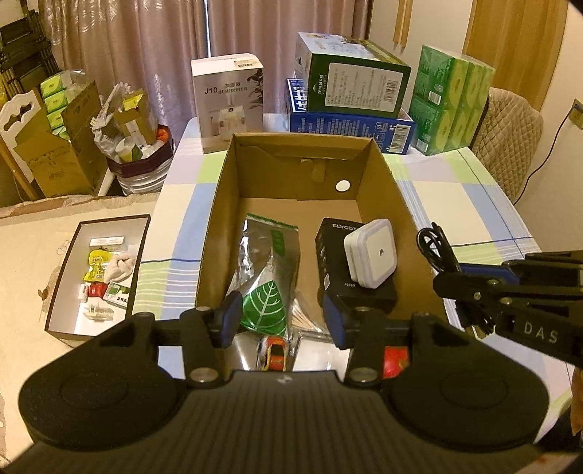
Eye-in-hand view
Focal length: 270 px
<question>Which object, the spot at (172, 288) or the spot at (495, 143), has more distance to the camera?</question>
<answer>spot at (495, 143)</answer>
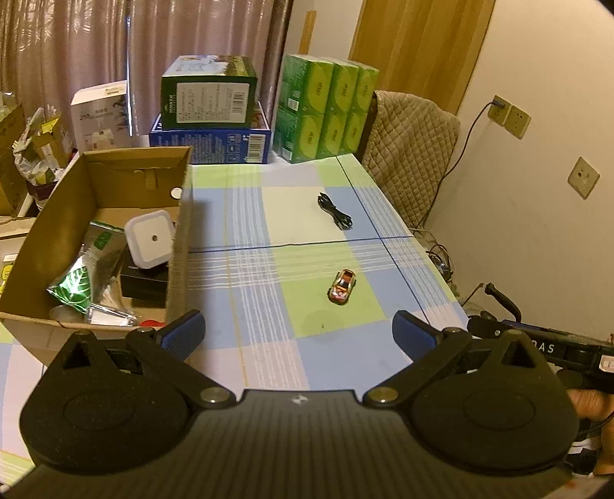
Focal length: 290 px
<question>Which object, the spot at (373, 280) or the spot at (314, 136), has more distance to the camera?</question>
<answer>spot at (314, 136)</answer>
